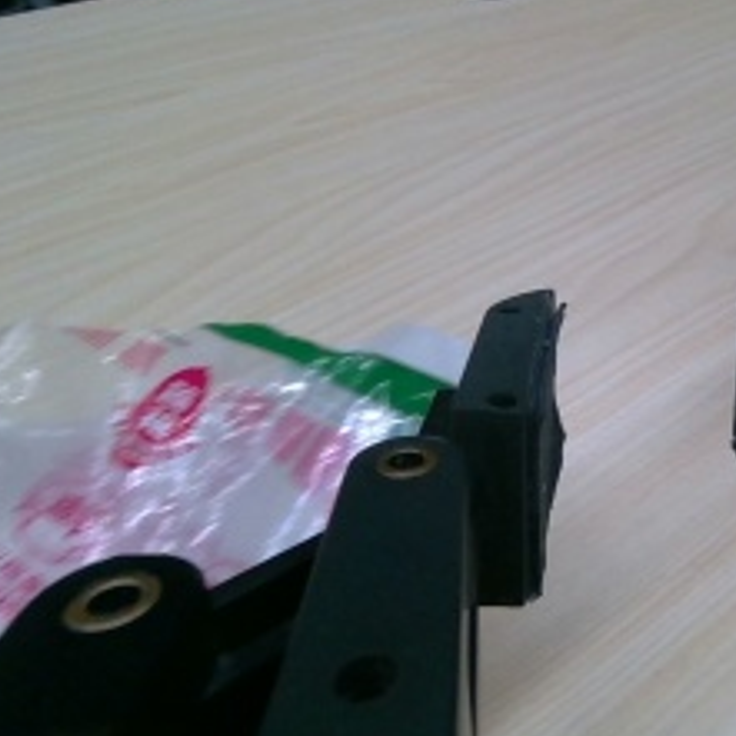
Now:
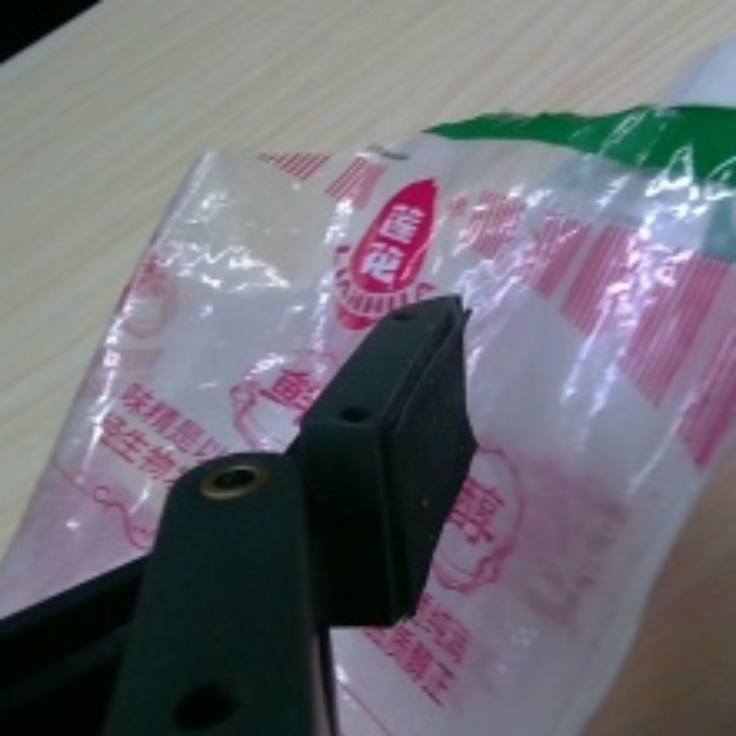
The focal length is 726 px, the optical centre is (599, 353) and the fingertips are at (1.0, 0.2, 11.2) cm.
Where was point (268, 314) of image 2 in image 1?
[53, 450]
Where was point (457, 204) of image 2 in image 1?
[224, 390]
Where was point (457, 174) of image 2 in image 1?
[227, 368]
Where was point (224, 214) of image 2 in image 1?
[25, 367]
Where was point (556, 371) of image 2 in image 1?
[280, 514]
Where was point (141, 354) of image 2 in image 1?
out of view
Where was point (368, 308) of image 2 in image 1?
[139, 455]
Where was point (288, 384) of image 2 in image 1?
[63, 507]
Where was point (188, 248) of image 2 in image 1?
out of view
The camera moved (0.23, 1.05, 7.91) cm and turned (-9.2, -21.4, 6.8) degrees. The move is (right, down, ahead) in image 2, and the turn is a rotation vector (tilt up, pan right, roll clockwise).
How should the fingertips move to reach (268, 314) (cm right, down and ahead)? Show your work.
Match in image 1: (53, 450)
Lens distortion: small
Corrected for the turn = (53, 450) rotated by (9.2, 21.4, -6.8) degrees = (406, 364)
Parallax in x = 406 - 268 = 138 px
Pixels from centre = 406 - 599 = -193 px
Depth = (focal length · move right - pixels from centre · move ahead) / parallax = (726 · 0.23 - (-193) · 7.91) / 138 = (166.98 - (-1526.63)) / 138 = 1693.61 / 138 = 12.3 cm
Right of the camera = (x - centre x) · depth / focal length = (268 - 599) · 12.3 / 726 = -5.6 cm
Down from the camera = (y - centre y) · depth / focal length = (314 - 353) · 12.3 / 726 = -0.7 cm
From the fingertips = (right, down, depth) - fingertips = (-5.6, -0.7, 12.3) - (1.0, 0.2, 11.2) = (-6.6, -0.9, 1.1) cm
Between the fingers? no
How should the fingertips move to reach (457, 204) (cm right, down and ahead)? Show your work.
Match in image 1: (224, 390)
Lens distortion: small
Corrected for the turn = (224, 390) rotated by (9.2, 21.4, -6.8) degrees = (523, 299)
Parallax in y = 299 - 204 = 95 px
Pixels from centre = 299 - 353 = -54 px
Depth = (focal length · move down - pixels from centre · move ahead) / parallax = (726 · 1.05 - (-54) · 7.91) / 95 = (762.3 - (-427.14)) / 95 = 1189.44 / 95 = 12.5 cm
Right of the camera = (x - centre x) · depth / focal length = (457 - 599) · 12.5 / 726 = -2.4 cm
Down from the camera = (y - centre y) · depth / focal length = (204 - 353) · 12.5 / 726 = -2.6 cm
From the fingertips = (right, down, depth) - fingertips = (-2.4, -2.6, 12.5) - (1.0, 0.2, 11.2) = (-3.4, -2.8, 1.3) cm
Between the fingers? no
